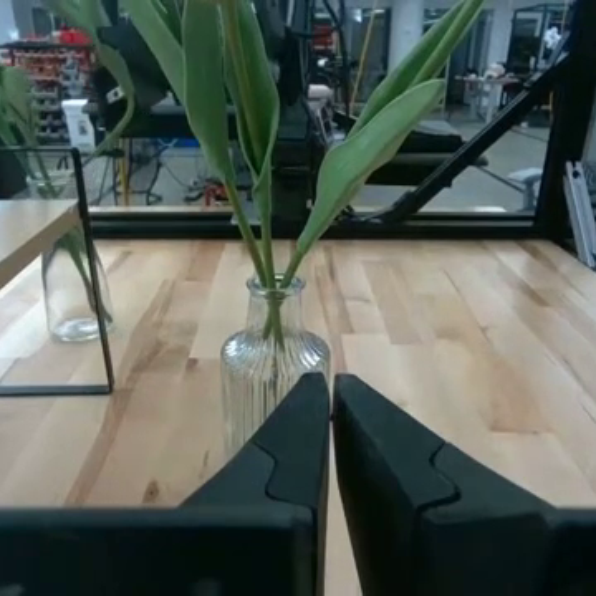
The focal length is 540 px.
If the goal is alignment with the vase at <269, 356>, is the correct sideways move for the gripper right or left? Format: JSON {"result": "left"}
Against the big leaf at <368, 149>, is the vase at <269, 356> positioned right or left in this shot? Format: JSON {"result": "left"}
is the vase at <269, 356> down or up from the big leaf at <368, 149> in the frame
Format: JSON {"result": "down"}
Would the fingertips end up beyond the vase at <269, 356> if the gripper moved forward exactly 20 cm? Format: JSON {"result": true}
